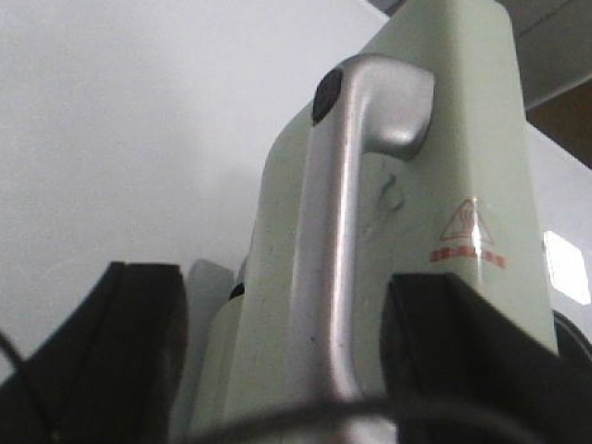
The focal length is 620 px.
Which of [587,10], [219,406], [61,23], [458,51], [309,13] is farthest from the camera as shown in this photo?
[587,10]

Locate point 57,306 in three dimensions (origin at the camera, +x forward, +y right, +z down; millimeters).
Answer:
(344, -129, 45)

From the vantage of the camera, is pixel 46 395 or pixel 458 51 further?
pixel 458 51

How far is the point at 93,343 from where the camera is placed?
0.09m

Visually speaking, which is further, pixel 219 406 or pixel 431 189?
pixel 219 406

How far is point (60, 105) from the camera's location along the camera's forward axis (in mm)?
381

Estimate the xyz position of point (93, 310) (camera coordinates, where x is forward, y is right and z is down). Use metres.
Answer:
(0.099, -0.031, 0.013)

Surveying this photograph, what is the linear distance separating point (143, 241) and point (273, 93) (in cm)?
18.4

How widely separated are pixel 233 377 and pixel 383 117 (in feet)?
0.46

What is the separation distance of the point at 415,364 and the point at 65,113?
13.50 inches

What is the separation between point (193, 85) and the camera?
0.46m

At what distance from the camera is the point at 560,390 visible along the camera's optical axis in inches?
3.14

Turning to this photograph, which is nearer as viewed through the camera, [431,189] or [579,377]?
[579,377]

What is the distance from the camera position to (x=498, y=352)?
0.09 metres

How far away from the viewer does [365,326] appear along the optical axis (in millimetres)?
207

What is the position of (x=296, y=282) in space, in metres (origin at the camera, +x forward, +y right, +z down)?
(0.180, 0.000, 0.017)

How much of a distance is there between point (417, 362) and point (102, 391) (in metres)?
0.04

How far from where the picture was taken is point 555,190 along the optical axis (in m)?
0.79

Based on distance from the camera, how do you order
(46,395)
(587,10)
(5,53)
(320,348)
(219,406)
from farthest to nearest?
1. (587,10)
2. (5,53)
3. (219,406)
4. (320,348)
5. (46,395)

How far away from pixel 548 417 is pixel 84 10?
416 mm

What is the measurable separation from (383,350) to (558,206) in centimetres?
73.6

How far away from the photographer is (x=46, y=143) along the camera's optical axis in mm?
368

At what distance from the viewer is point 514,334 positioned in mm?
92
